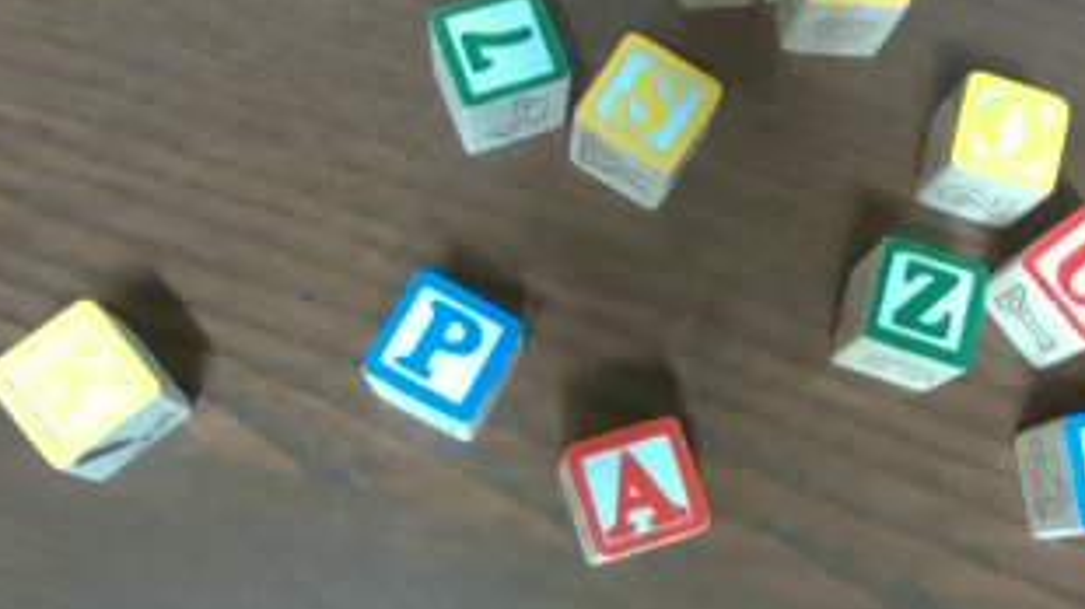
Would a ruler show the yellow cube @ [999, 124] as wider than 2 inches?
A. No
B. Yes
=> A.
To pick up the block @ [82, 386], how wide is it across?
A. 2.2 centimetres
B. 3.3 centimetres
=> B.
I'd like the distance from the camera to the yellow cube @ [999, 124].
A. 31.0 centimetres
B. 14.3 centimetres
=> A.
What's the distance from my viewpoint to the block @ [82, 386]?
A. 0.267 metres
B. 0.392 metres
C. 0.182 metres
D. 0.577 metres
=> A.
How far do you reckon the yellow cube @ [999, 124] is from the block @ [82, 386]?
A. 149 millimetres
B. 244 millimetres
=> B.
